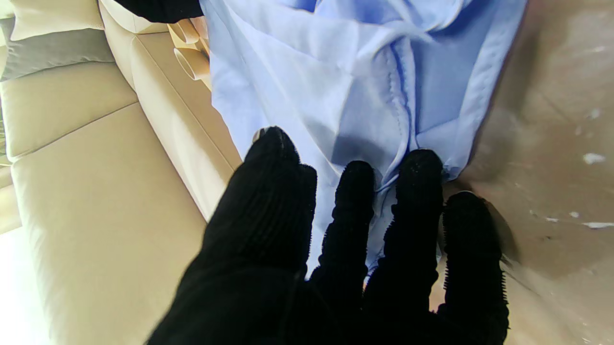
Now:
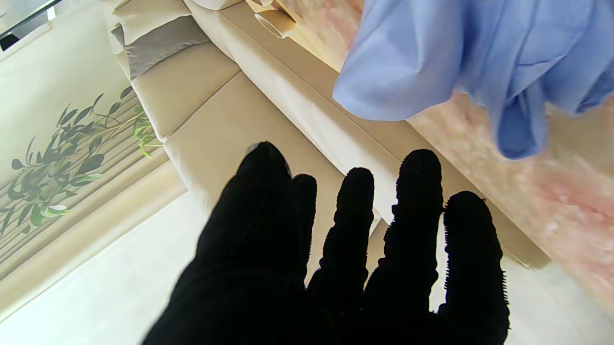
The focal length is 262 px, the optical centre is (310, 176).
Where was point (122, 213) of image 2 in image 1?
out of view
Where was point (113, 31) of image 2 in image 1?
[1, 21]
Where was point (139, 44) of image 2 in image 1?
[29, 44]
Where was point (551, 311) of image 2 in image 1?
out of view
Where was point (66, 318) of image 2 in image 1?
out of view
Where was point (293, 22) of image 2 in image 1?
[208, 67]
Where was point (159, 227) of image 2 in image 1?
out of view
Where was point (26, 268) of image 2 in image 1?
out of view
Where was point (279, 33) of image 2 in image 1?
[193, 74]
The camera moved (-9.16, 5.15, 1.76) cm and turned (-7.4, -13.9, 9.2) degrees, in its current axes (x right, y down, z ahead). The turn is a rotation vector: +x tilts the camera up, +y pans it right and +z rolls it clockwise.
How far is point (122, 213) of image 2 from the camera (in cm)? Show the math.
Match in image 1: out of view, so can't triangulate
Estimated depth ≈ 47.1 cm
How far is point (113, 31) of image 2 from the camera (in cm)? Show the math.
Match in image 1: (1, 21)
Lens distortion: too large to triangulate
Estimated depth ≈ 69.9 cm
